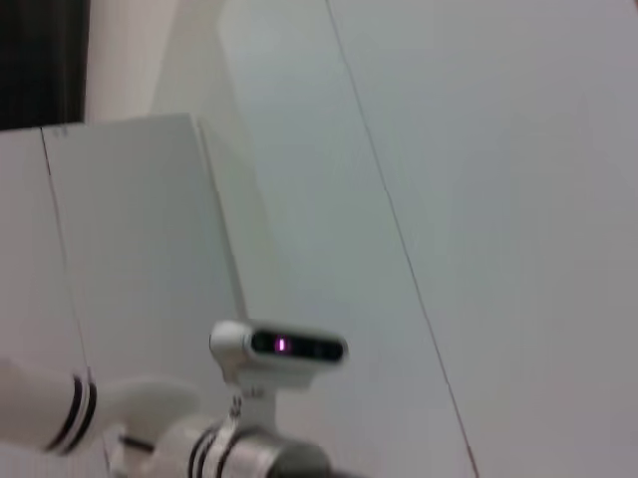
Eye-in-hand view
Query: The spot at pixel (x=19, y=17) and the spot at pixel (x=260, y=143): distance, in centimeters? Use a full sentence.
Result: The estimated distance from the spot at pixel (x=260, y=143) to the spot at pixel (x=19, y=17) is 203.2 centimeters.
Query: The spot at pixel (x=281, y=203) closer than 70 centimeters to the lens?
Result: No.
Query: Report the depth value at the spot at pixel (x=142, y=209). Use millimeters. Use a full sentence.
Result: Measured from the camera, the spot at pixel (x=142, y=209) is 1233 millimeters away.
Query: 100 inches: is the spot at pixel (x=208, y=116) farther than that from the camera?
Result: No.
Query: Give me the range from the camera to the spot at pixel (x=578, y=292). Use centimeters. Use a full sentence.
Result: In this image, the depth of the spot at pixel (x=578, y=292) is roughly 50.8 centimeters.
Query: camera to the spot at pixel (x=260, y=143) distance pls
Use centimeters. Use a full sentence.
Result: The spot at pixel (x=260, y=143) is at a depth of 100.9 centimeters.
